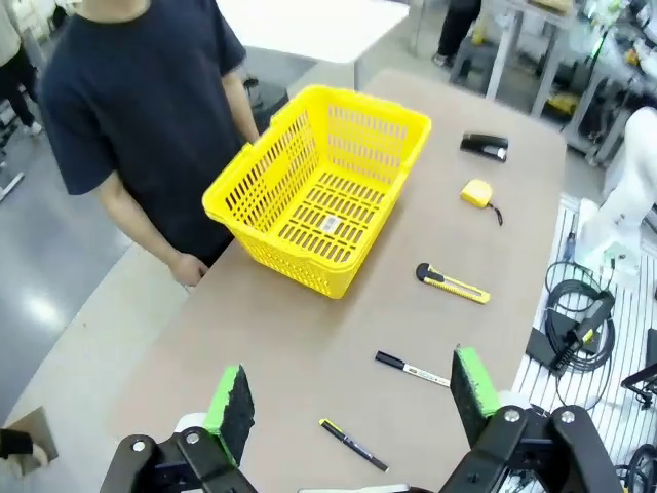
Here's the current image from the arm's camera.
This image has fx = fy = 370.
Prompt: Tell me the distance from the viewpoint to pixel (429, 329).
Response: 0.619 m

Prompt: Tell me the distance from the viewpoint to the basket at (319, 189).
Response: 0.785 m

Prompt: Tell me the distance from the viewpoint to pixel (331, 344).
Response: 0.614 m

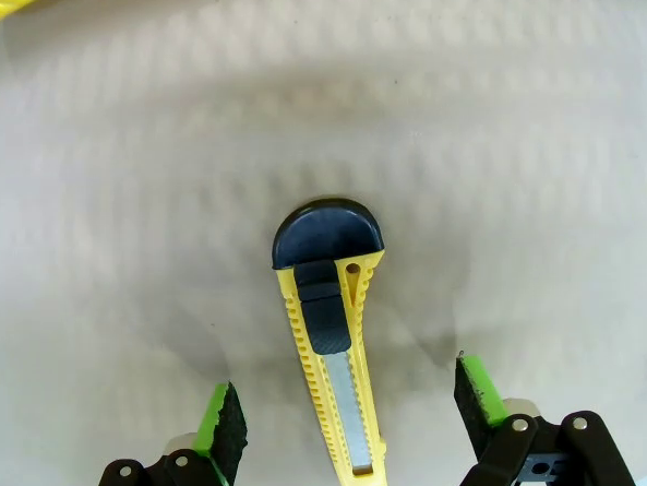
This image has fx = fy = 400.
Prompt: Tell me the distance from the viewpoint to pixel (20, 330).
Response: 0.149 m

Prompt: Tell me the distance from the viewpoint to pixel (502, 174).
Response: 0.129 m

Prompt: Tell me the distance from the viewpoint to the knife at (331, 355).
Response: 0.142 m

